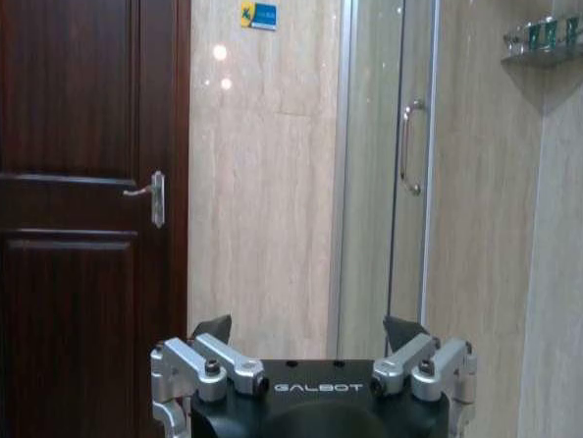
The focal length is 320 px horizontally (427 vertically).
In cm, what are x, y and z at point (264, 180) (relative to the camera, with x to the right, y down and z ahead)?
(-9.5, -10.3, 112.3)

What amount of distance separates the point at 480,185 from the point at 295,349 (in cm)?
91.7

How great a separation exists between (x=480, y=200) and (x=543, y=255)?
0.335m

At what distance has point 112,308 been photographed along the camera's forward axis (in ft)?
3.734

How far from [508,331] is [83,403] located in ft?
5.683

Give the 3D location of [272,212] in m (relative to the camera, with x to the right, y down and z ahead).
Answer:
(-0.068, -0.018, 1.135)

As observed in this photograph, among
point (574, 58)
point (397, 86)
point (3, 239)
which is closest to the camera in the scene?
point (397, 86)

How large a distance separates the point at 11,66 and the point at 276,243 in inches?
38.52

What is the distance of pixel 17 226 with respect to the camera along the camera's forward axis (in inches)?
41.89

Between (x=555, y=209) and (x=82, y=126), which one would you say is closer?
(x=82, y=126)

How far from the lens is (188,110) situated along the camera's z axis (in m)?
1.041

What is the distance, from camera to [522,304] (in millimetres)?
1393

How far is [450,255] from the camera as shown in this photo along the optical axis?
1312mm

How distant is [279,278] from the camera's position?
1.152m

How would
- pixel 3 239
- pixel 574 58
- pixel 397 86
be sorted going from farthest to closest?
pixel 574 58, pixel 3 239, pixel 397 86

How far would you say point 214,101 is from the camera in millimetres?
1076

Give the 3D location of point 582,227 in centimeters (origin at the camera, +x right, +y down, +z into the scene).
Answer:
(111.6, 2.5, 120.8)

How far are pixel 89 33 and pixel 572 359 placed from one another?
1996 mm

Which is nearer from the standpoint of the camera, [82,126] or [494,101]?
[82,126]

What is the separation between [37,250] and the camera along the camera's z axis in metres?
1.081

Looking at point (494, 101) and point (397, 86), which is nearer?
point (397, 86)

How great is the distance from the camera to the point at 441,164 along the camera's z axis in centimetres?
125.8

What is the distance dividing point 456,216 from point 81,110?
144.8cm
